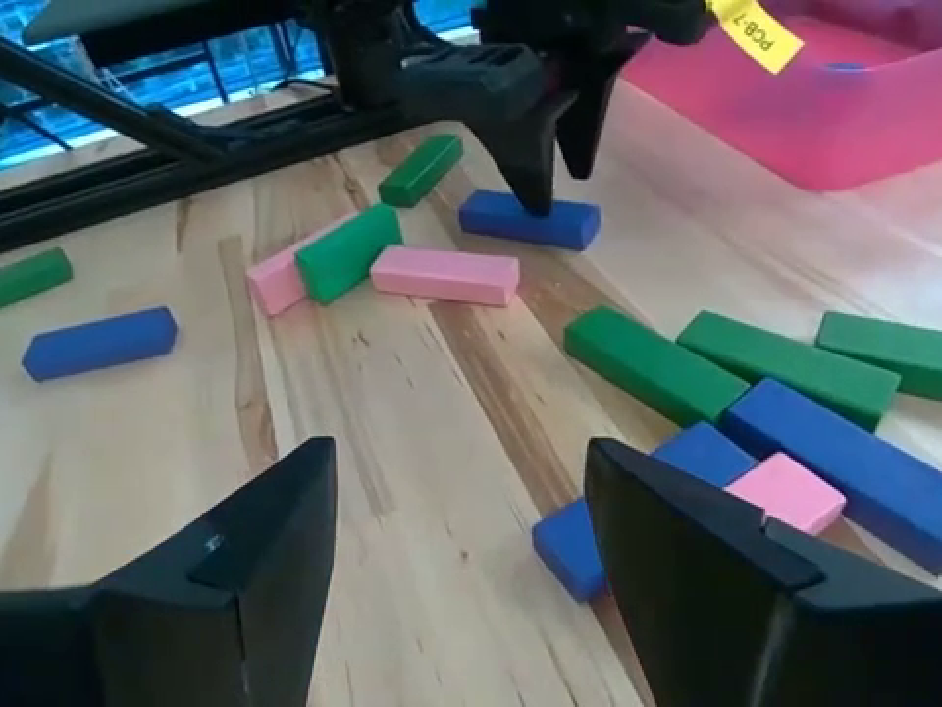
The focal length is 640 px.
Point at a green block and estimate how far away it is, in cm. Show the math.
Pixel: (681, 383)
Opposite edges: (573, 320), (723, 410)
Span in the image = √((723 − 573)² + (410 − 320)²) = 175 px
Real span ≈ 7.2 cm
Distance from the camera = focal length × real span / span in the image = 640 × 7.2 / 175 = 26.3 cm
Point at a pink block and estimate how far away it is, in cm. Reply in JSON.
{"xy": [782, 488], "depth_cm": 20.1}
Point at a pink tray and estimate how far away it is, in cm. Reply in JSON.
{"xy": [903, 89], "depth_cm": 30.2}
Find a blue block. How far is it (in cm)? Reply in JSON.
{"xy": [921, 509], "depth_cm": 18.8}
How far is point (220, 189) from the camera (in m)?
0.480
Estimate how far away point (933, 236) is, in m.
0.299
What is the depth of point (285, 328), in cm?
33.5
